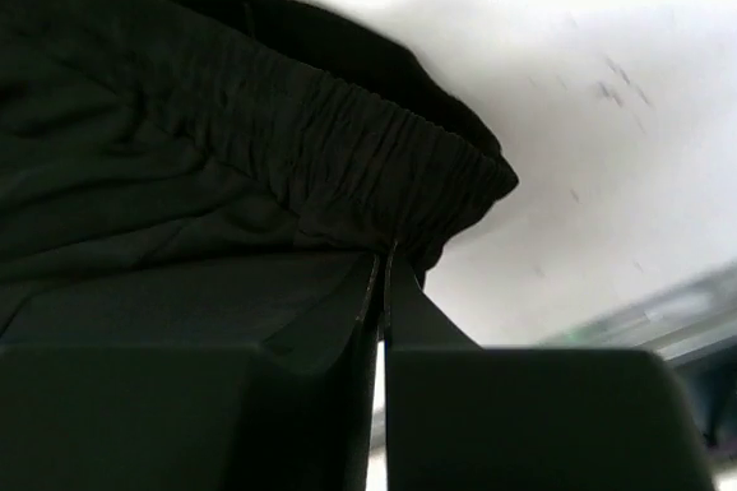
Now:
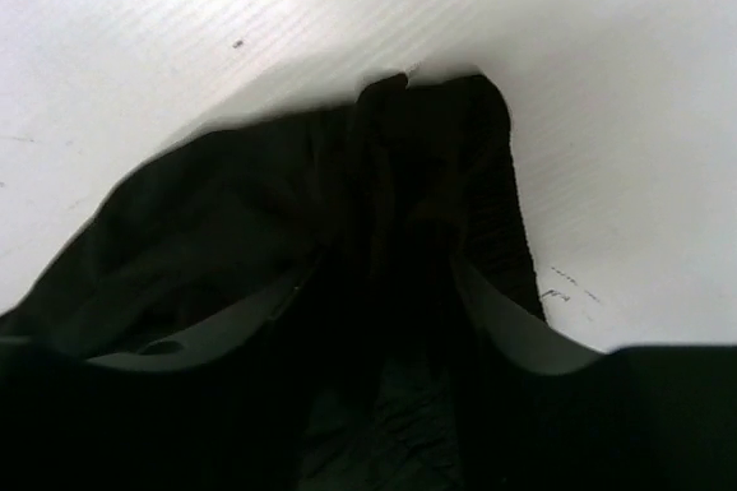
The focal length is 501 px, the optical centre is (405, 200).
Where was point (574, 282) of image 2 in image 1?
[620, 70]
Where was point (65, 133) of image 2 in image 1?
out of view
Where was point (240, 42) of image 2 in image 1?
out of view
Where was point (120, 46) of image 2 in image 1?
out of view
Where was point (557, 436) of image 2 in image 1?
on the gripper
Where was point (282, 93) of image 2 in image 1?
out of view
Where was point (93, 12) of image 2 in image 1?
out of view
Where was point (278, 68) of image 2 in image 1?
out of view
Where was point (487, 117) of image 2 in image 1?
moved
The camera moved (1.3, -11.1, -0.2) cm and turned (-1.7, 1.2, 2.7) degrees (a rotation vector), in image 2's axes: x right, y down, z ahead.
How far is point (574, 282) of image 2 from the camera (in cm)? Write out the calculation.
In image 1: (620, 70)
Lens distortion: small
Corrected for the turn = (620, 70) rotated by (1.7, -1.2, -2.7) degrees = (603, 45)
Parallax in y = 45 - 282 = -237 px
Pixels from centre = 45 - 200 = -155 px
Depth = (focal length * move down - pixels from centre * move ahead) / parallax = (501 * (-11.1) - (-155) * (-0.2)) / (-237) = (-5561.1 - 31) / (-237) = -5592.1 / (-237) = 23.6 cm
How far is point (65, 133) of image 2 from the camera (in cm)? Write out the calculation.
In image 1: out of view, so can't triangulate
Depth ~ 20.0 cm
